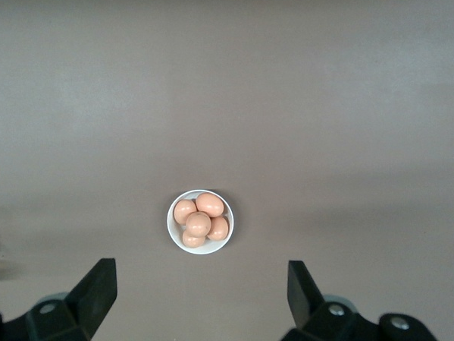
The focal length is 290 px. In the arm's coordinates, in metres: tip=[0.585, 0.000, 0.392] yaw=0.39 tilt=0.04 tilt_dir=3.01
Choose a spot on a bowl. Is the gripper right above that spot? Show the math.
Bowl: at (211, 246)
Going straight down, the gripper lands at: (223, 171)
Gap right in the picture ≈ -0.024 m
Gap up in the picture ≈ -0.131 m
Picture right, in the arm's axes = (cos(yaw), sin(yaw)) = (cos(0.39), sin(0.39)) = (0.925, 0.380)
Picture up, in the arm's axes = (-sin(yaw), cos(yaw)) = (-0.380, 0.925)
Move = gap right × picture right + gap up × picture up = -0.024 × (0.925, 0.380) + (-0.131) × (-0.380, 0.925) = (0.028, -0.130) m
New position = tip + move = (0.585, 0.000) + (0.028, -0.130) = (0.613, -0.130) m
Length of the move = √(0.028² + (-0.130)²) = 0.133 m
Lined up (within 0.02 m)? 0.133 ≥ 0.02, so no
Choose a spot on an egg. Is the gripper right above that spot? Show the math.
Egg: at (209, 203)
Going straight down, the gripper lands at: (223, 171)
Gap right in the picture ≈ -0.024 m
Gap up in the picture ≈ -0.050 m
Picture right, in the arm's axes = (cos(yaw), sin(yaw)) = (cos(0.39), sin(0.39)) = (0.925, 0.380)
Picture up, in the arm's axes = (-sin(yaw), cos(yaw)) = (-0.380, 0.925)
Move = gap right × picture right + gap up × picture up = -0.024 × (0.925, 0.380) + (-0.050) × (-0.380, 0.925) = (-0.003, -0.055) m
New position = tip + move = (0.585, 0.000) + (-0.003, -0.055) = (0.582, -0.055) m
Length of the move = √((-0.003)² + (-0.055)²) = 0.055 m
Lined up (within 0.02 m)? 0.055 ≥ 0.02, so no
